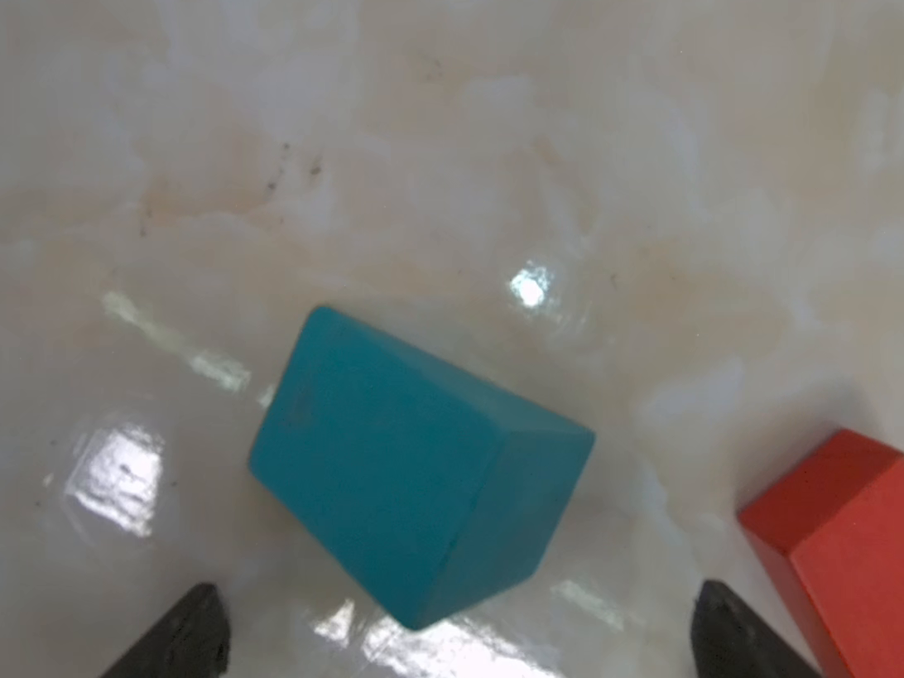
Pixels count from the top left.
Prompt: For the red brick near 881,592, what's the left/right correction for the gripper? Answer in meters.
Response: 0.078 m to the right.

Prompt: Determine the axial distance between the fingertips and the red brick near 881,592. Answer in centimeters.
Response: 0.7 cm.

